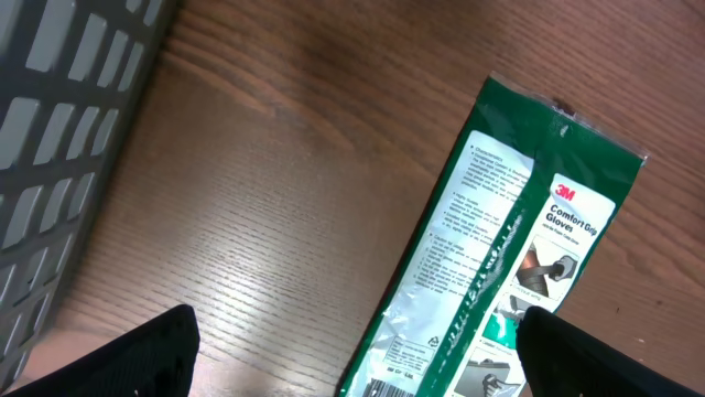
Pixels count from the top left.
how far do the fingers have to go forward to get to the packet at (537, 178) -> 169mm.
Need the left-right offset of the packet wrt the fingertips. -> 132mm to the right.
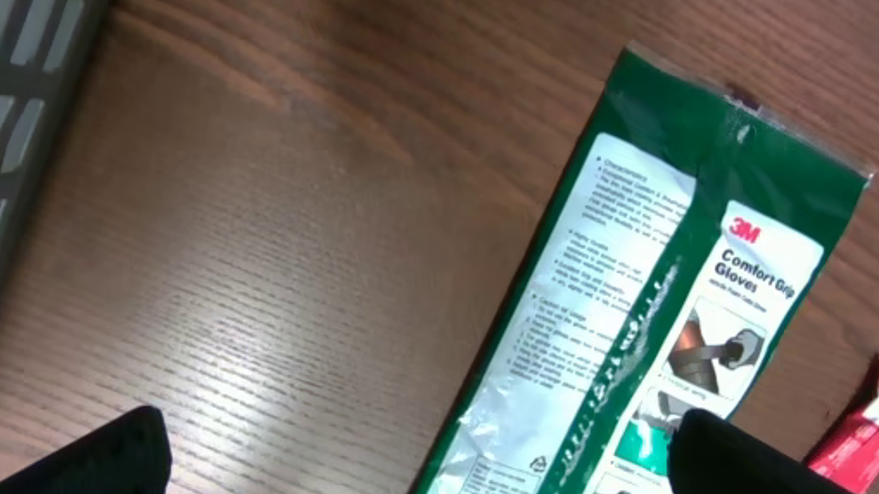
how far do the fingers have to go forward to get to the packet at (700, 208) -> 165mm.
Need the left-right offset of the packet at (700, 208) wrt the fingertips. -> 130mm to the right.
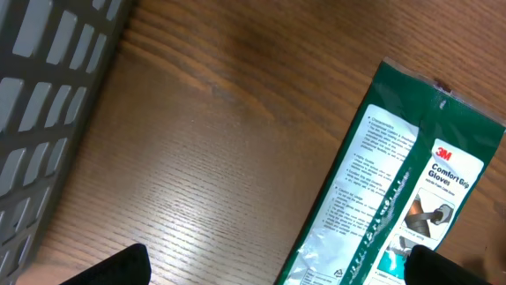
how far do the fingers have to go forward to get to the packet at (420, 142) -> 169mm.
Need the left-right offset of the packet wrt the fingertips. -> 133mm to the right.
